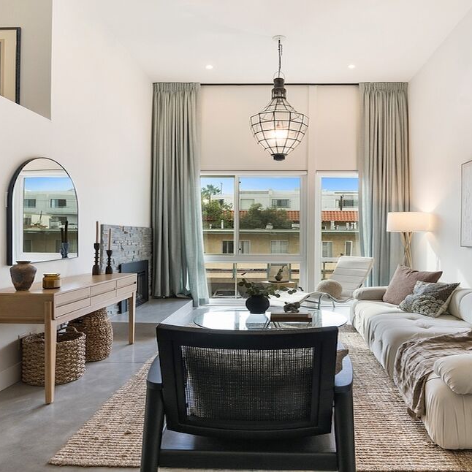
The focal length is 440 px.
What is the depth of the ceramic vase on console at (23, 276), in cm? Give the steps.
Edge pixels: (23, 260), (23, 291)
Real span ≈ 18.9 cm
Apparent span = 291 - 260 = 31 px
Distance from the camera = focal length × real span / apparent span = 440 × 18.9 / 31 = 268.3 cm
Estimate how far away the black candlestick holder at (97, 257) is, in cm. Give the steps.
Edge pixels: (96, 242), (96, 275)
Real span ≈ 28.8 cm
Apparent span = 275 - 242 = 33 px
Distance from the camera = focal length × real span / apparent span = 440 × 28.8 / 33 = 384.0 cm
